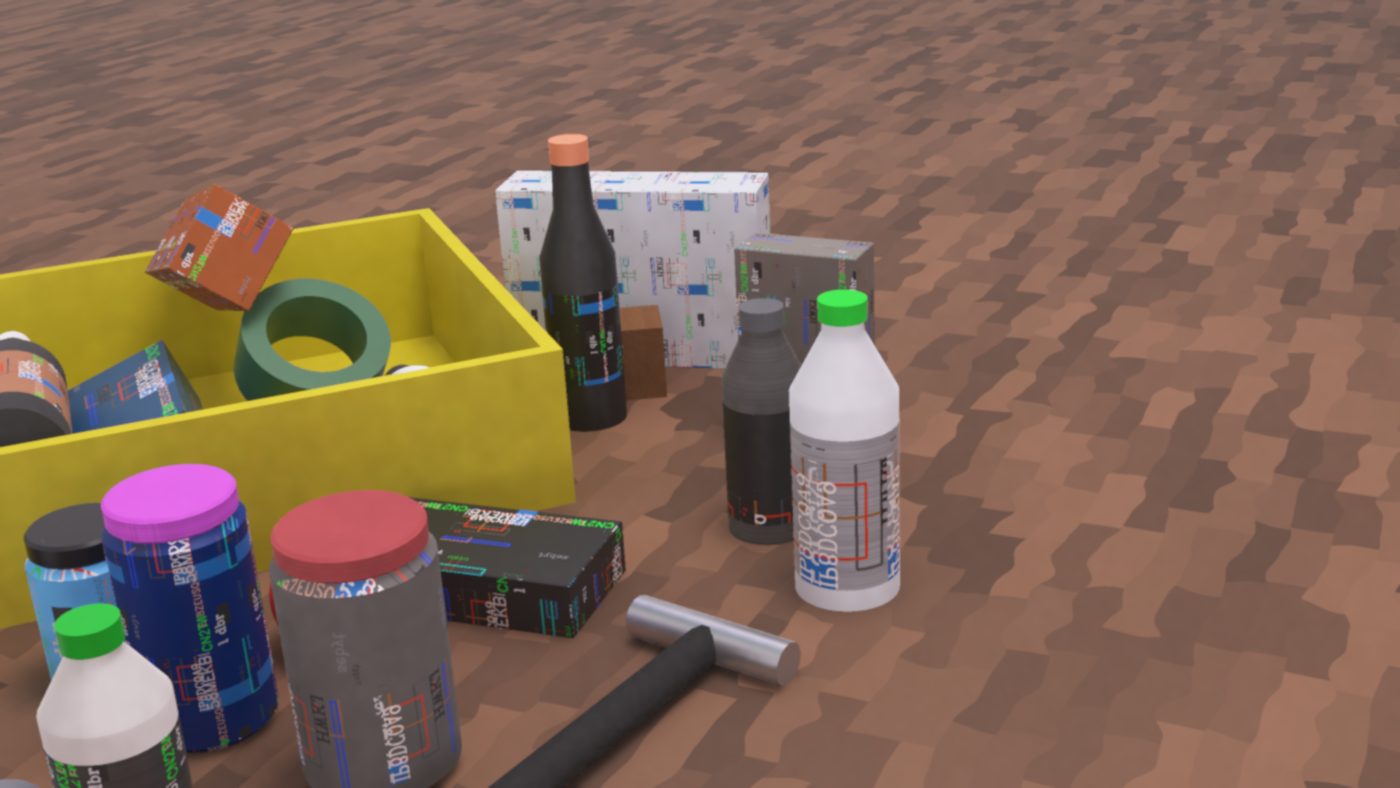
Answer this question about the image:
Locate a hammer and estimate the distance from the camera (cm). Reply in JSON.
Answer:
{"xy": [654, 685], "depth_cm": 95.3}

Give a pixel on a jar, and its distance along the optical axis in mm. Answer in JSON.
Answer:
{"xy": [193, 597], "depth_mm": 911}

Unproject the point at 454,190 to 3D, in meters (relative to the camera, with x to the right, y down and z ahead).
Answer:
(-0.296, -0.245, 2.020)

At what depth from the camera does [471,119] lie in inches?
92.83

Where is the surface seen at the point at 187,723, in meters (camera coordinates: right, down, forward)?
(-0.287, 0.184, 0.938)

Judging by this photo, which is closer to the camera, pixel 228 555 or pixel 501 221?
pixel 228 555

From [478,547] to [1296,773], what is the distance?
51.0 centimetres

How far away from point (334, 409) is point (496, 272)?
61.0cm

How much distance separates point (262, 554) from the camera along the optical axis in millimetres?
1146

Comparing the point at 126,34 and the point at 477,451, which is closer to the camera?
the point at 477,451

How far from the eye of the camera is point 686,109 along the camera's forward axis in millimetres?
2349

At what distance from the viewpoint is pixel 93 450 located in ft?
3.535

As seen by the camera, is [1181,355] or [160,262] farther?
[1181,355]

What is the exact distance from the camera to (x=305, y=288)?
129.9 cm

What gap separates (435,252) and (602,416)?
24.9cm

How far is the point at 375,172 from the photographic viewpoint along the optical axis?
2.117 m

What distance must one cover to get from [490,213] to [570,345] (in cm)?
64.8

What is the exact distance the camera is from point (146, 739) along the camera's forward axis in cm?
79.8

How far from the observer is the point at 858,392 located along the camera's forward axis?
1.009 meters
